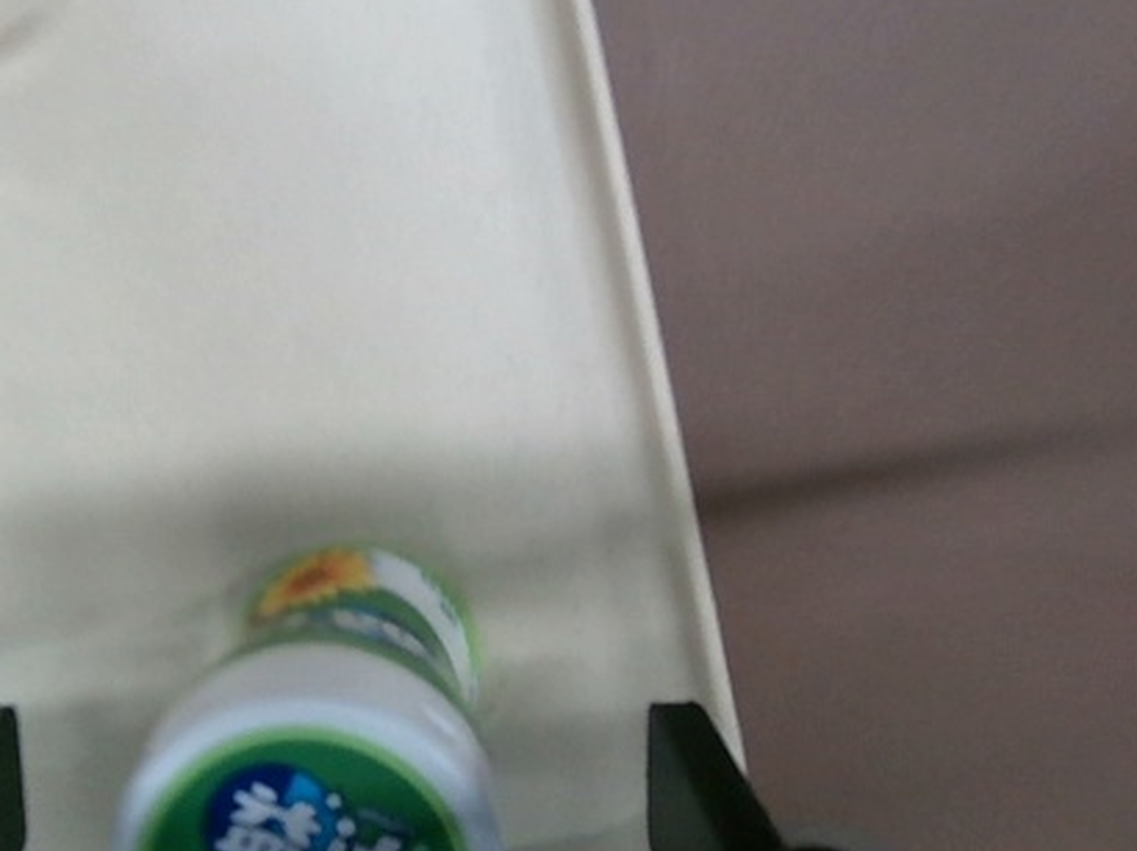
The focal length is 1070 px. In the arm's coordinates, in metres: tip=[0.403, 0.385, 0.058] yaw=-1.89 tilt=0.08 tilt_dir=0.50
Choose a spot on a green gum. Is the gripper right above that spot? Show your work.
Green gum: pixel (311, 835)
Spot straight below the gripper: (344, 715)
Error right in the image ≈ -0.002 m
Error up in the image ≈ -0.009 m
Image right, in the arm's axes = (cos(yaw), sin(yaw)) = (cos(-1.89), sin(-1.89)) = (-0.314, -0.949)
Image up, in the arm's axes = (-sin(yaw), cos(yaw)) = (0.949, -0.314)
Move = error right × image right + error up × image up = -0.002 × (-0.314, -0.949) + (-0.009) × (0.949, -0.314) = (-0.008, 0.005) m
Target = tip + move = (0.403, 0.385) + (-0.008, 0.005) = (0.395, 0.390) m
Length of the move = √((-0.008)² + 0.005²) = 0.009 m
Lined up (within 0.02 m)? 0.009 < 0.02, so yes
